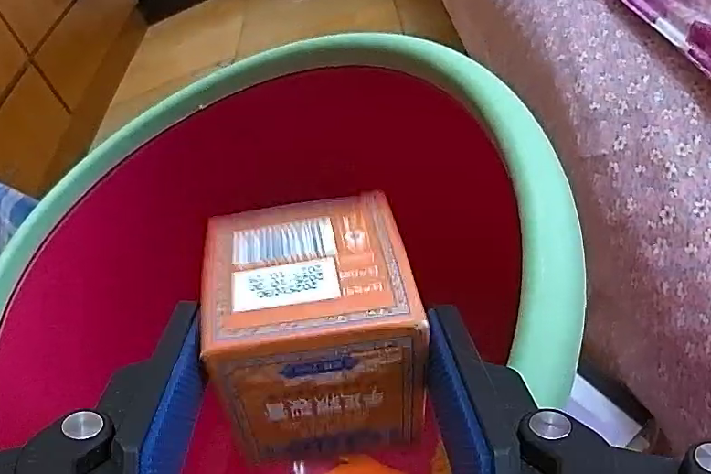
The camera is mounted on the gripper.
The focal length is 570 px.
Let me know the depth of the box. Approximately 3.9 inches.
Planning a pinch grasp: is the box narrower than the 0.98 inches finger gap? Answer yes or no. No.
